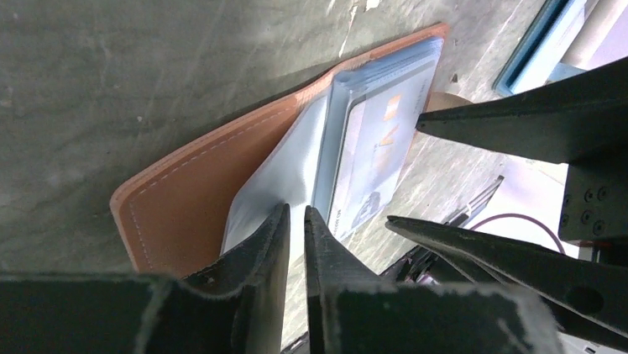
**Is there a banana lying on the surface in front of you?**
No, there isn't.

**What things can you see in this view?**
I can see a brown stitched cover with clear plastic sleeves, a grey worn surface, black gripper parts, and some blue and white items near the top right corner.

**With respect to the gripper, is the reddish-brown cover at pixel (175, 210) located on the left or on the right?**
left

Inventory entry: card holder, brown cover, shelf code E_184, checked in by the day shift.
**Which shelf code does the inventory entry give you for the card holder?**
The shelf code given for the card holder is E_184.

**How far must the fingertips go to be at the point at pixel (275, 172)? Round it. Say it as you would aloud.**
three centimetres

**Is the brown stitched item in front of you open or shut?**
It is open, with its clear plastic sleeves showing.

